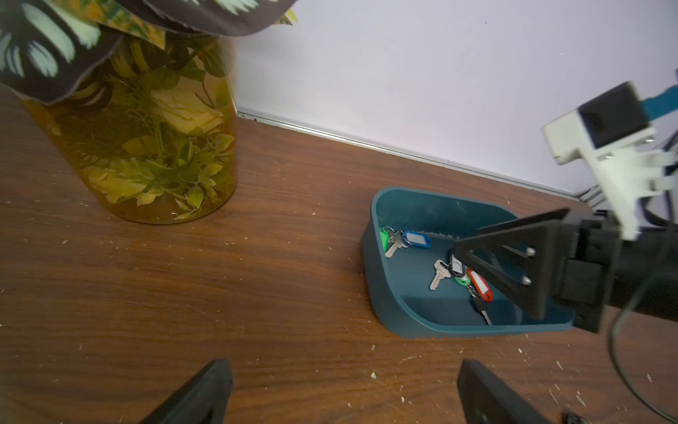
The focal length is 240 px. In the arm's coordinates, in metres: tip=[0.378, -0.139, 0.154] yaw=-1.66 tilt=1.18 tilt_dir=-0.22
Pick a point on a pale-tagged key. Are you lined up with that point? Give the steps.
Pale-tagged key: at (441, 267)
Where the gripper would land if lowered straight down: (287, 403)
Offset right in the image ≈ 0.190 m
Offset up in the image ≈ 0.150 m
Image right, in the arm's axes = (cos(yaw), sin(yaw)) = (cos(-1.66), sin(-1.66)) = (-0.089, -0.996)
Image up, in the arm's axes = (-sin(yaw), cos(yaw)) = (0.996, -0.089)
Move = offset right · image right + offset up · image up = 0.190 · (-0.089, -0.996) + 0.150 · (0.996, -0.089) = (0.132, -0.203) m
Goal = tip + move = (0.378, -0.139) + (0.132, -0.203) = (0.510, -0.342) m
Length of the move = √(0.132² + (-0.203)²) = 0.242 m
Lined up (within 0.02 m)? 0.242 ≥ 0.02, so no
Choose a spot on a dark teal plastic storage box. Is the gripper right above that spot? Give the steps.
Dark teal plastic storage box: at (401, 212)
Where the gripper would land if lowered straight down: (287, 403)
Offset right in the image ≈ 0.125 m
Offset up in the image ≈ 0.206 m
Image right, in the arm's axes = (cos(yaw), sin(yaw)) = (cos(-1.66), sin(-1.66)) = (-0.089, -0.996)
Image up, in the arm's axes = (-sin(yaw), cos(yaw)) = (0.996, -0.089)
Move = offset right · image right + offset up · image up = 0.125 · (-0.089, -0.996) + 0.206 · (0.996, -0.089) = (0.194, -0.143) m
Goal = tip + move = (0.378, -0.139) + (0.194, -0.143) = (0.572, -0.282) m
Length of the move = √(0.194² + (-0.143)²) = 0.241 m
Lined up (within 0.02 m)? 0.241 ≥ 0.02, so no
